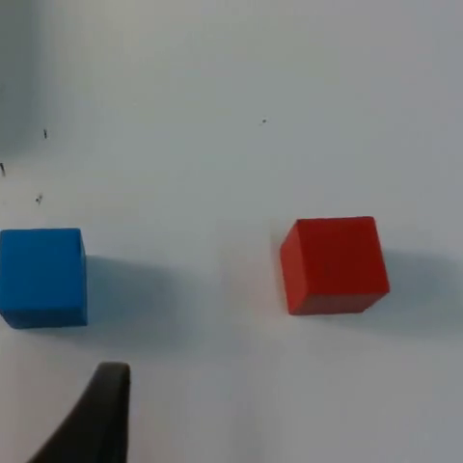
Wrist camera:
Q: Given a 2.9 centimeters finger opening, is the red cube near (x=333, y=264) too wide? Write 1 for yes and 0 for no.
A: 1
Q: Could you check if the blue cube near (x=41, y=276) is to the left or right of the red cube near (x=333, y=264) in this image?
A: left
